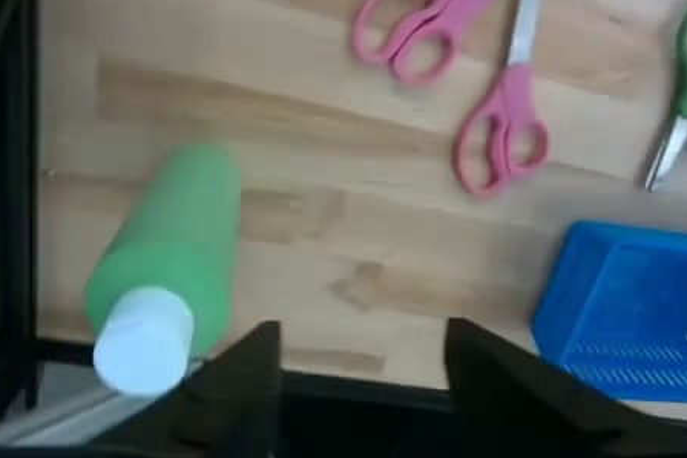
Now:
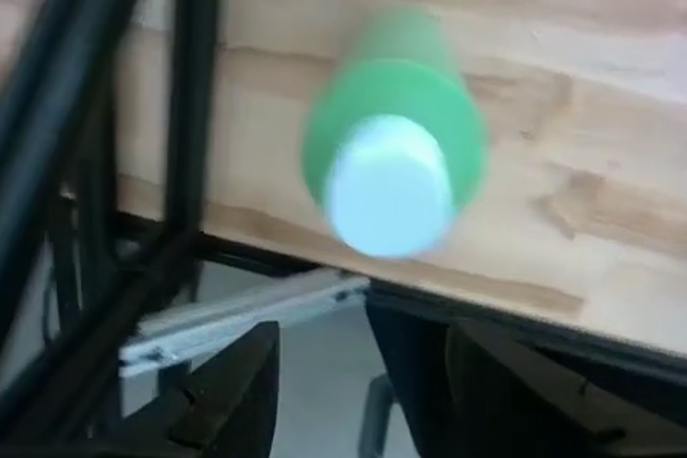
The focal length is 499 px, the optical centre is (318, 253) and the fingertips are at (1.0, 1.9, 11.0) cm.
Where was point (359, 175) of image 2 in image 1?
[117, 340]
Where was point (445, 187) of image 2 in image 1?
[189, 338]
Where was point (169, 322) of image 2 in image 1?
[2, 435]
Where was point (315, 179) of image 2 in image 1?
[95, 333]
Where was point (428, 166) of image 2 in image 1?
[170, 330]
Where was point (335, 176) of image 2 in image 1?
[100, 341]
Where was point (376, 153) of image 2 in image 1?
[131, 323]
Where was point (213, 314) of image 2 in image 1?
[48, 420]
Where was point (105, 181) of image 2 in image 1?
out of view
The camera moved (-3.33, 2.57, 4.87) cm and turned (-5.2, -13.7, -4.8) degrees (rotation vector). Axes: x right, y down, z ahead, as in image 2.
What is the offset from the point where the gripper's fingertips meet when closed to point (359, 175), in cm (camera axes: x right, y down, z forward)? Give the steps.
Match in image 1: (117, 340)
Lens distortion: small
Corrected for the turn = (117, 340) rotated by (5.2, 13.7, 4.8) degrees = (243, 279)
Parallax in x = 243 - 359 = -116 px
Pixels from centre = 243 - 318 = -75 px
Depth = (focal length * move right - pixels from centre * move ahead) / parallax = (499 * (-3.33) - (-75) * 4.87) / (-116) = (-1661.67 - (-365.25)) / (-116) = -1296.42 / (-116) = 11.2 cm
Right of the camera = (x - centre x) * depth / focal length = (359 - 318) * 11.2 / 499 = 0.9 cm
Down from the camera = (y - centre y) * depth / focal length = (175 - 253) * 11.2 / 499 = -1.8 cm
Offset = (right, down, depth) - fingertips = (0.9, -1.8, 11.2) - (1.0, 1.9, 11.0) = (-0.1, -3.7, 0.2) cm
Between the fingers? no
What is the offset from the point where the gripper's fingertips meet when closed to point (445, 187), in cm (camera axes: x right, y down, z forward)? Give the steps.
Match in image 1: (189, 338)
Lens distortion: small
Corrected for the turn = (189, 338) rotated by (5.2, 13.7, 4.8) degrees = (307, 284)
Parallax in x = 307 - 445 = -138 px
Pixels from centre = 307 - 318 = -11 px
Depth = (focal length * move right - pixels from centre * move ahead) / parallax = (499 * (-3.33) - (-11) * 4.87) / (-138) = (-1661.67 - (-53.57)) / (-138) = -1608.1 / (-138) = 11.7 cm
Right of the camera = (x - centre x) * depth / focal length = (445 - 318) * 11.7 / 499 = 3.0 cm
Down from the camera = (y - centre y) * depth / focal length = (187 - 253) * 11.7 / 499 = -1.5 cm
Offset = (right, down, depth) - fingertips = (3.0, -1.5, 11.7) - (1.0, 1.9, 11.0) = (2.0, -3.4, 0.7) cm
Between the fingers? no
